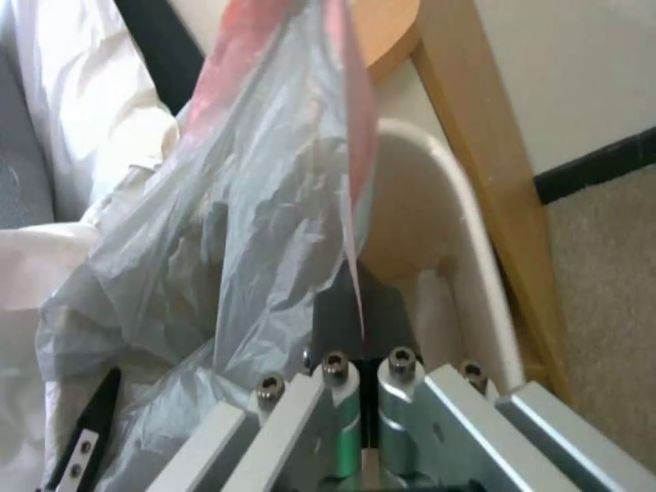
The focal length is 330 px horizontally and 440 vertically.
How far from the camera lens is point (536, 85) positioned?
0.568 m

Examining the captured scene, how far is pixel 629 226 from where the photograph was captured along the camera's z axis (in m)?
0.559

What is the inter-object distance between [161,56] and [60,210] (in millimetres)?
292

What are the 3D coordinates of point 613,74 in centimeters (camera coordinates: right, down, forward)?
(45.4, -20.8, 52.2)

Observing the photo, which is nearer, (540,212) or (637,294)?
(637,294)

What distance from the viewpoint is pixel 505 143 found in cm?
47.5

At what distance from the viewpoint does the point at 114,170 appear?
56.3cm

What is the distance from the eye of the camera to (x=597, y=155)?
1.946 feet

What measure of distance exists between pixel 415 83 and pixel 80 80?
57.6 centimetres

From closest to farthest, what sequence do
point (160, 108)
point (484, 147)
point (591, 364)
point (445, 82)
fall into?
1. point (445, 82)
2. point (484, 147)
3. point (591, 364)
4. point (160, 108)

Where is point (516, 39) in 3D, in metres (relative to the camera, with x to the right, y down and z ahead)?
(0.307, -0.256, 0.536)

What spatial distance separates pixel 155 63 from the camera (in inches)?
25.67

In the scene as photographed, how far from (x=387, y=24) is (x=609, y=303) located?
50.4cm

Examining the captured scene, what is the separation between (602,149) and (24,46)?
100.0 cm

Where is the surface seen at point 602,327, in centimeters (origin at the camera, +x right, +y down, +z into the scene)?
(43.6, 9.5, 52.3)

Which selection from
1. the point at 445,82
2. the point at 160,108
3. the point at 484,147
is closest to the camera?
the point at 445,82

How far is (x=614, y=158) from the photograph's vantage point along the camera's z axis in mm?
589

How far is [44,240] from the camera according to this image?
31.6 centimetres

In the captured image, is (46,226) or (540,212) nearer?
(46,226)

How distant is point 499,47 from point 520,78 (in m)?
0.059

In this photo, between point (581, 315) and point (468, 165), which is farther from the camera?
point (581, 315)

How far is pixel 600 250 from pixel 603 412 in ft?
0.713

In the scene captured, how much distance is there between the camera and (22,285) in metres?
0.293
